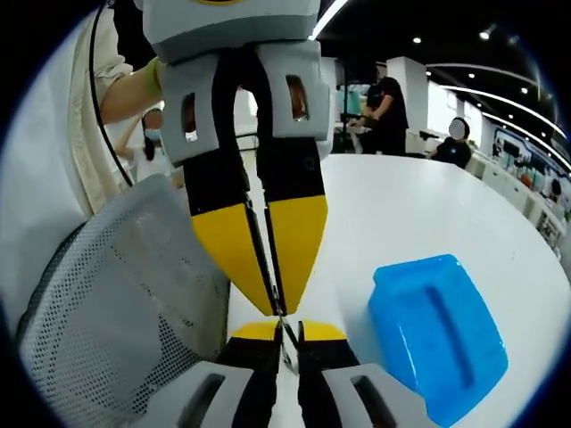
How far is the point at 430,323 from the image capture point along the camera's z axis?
0.149 metres

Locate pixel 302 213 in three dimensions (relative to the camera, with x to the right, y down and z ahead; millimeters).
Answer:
(5, -5, 64)

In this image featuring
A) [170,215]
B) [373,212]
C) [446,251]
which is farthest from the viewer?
[373,212]

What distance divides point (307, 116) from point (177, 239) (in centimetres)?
19.6

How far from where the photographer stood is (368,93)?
4.925 feet

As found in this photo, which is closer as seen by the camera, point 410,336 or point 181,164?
point 181,164

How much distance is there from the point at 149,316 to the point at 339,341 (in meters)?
0.183

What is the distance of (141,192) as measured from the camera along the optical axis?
0.159 m

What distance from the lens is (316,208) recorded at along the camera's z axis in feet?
0.210

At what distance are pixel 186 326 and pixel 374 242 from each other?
28.3cm

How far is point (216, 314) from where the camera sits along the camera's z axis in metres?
0.201

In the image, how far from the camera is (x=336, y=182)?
46.8cm

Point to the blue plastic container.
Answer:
(437, 330)

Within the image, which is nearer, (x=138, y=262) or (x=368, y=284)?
(x=138, y=262)

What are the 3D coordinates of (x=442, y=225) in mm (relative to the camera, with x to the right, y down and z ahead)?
(324, -7, 296)

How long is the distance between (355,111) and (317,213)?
1.916m

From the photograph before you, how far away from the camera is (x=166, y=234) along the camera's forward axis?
0.182 metres

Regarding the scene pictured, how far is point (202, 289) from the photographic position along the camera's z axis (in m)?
0.202
